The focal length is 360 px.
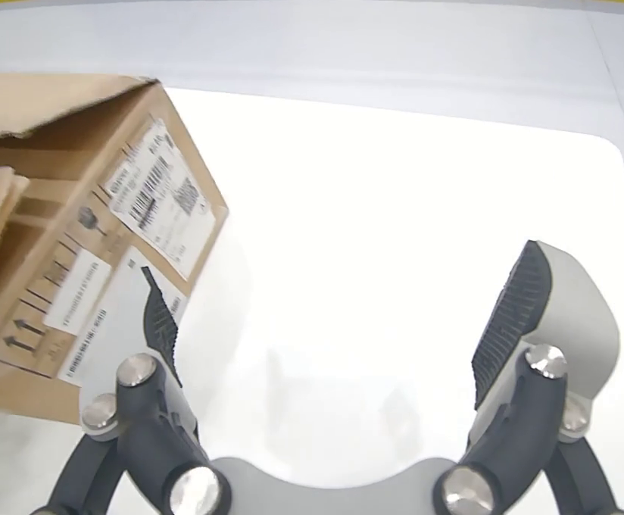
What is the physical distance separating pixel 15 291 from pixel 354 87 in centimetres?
148.8

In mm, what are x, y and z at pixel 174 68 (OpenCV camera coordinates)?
(-656, -875, 1711)

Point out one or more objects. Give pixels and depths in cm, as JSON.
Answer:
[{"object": "box", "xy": [34, 238], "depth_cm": 21.9}]

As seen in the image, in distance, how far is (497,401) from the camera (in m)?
0.075

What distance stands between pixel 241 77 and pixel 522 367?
177.7cm

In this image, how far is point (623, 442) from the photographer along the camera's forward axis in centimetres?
25.4

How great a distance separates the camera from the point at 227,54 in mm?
1718

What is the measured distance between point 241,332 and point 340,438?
0.124m

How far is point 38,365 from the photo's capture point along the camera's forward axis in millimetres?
235

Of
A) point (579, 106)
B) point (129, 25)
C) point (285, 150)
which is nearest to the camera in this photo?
point (285, 150)

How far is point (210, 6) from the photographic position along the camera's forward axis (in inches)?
78.46

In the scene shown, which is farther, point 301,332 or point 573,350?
point 301,332

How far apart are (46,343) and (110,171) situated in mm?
112

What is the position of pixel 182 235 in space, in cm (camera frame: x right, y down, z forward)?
(-11.8, -1.8, 34.6)

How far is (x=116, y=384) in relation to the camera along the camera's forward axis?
0.085 meters

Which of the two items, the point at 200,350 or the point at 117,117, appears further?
the point at 200,350

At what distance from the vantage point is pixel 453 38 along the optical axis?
1.560 m

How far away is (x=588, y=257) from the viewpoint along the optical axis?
0.324 m
